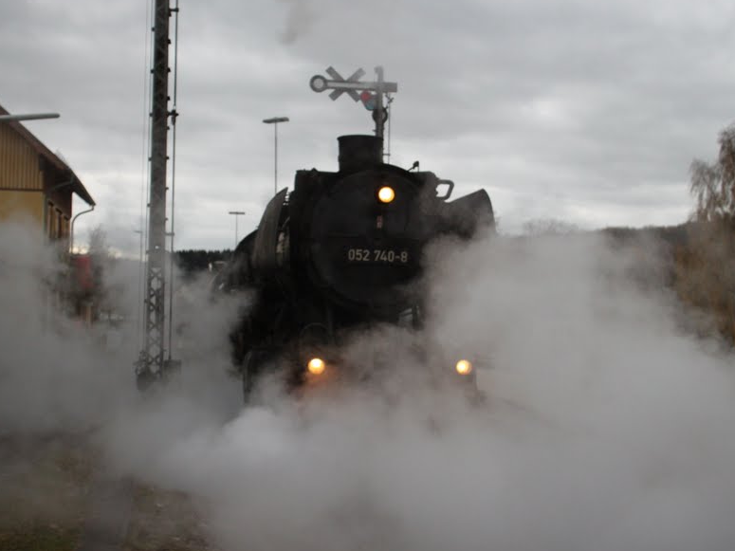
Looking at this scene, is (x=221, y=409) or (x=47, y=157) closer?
(x=221, y=409)

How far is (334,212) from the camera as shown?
29.0 feet

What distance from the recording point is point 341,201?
8.85 metres

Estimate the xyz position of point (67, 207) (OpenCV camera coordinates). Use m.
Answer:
(-12.63, -2.88, 37.23)

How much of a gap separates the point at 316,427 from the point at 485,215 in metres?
2.66

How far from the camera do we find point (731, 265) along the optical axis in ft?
31.2

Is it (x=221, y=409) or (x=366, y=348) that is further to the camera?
(x=221, y=409)

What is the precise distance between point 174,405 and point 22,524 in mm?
6050

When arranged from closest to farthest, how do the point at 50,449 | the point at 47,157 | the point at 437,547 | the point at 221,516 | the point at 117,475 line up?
the point at 437,547 < the point at 221,516 < the point at 117,475 < the point at 50,449 < the point at 47,157

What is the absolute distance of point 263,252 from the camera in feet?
32.4

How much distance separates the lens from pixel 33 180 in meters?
30.1

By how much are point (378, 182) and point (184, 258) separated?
47.2ft

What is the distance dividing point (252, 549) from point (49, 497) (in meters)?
2.57

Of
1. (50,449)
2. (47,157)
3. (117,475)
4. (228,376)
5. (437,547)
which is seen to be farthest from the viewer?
(47,157)

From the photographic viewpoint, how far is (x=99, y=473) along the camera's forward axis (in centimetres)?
867

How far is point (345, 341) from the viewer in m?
8.95

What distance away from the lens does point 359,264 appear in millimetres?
8902

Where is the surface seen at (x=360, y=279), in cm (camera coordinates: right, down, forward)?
(-7, 4, 892)

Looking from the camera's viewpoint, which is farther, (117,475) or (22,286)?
(22,286)

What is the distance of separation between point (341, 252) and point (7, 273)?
32.4 ft

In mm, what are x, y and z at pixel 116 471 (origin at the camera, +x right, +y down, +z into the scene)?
(-2486, 1943, 8757)

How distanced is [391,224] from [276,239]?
127cm

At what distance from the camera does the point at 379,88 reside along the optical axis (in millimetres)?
10523
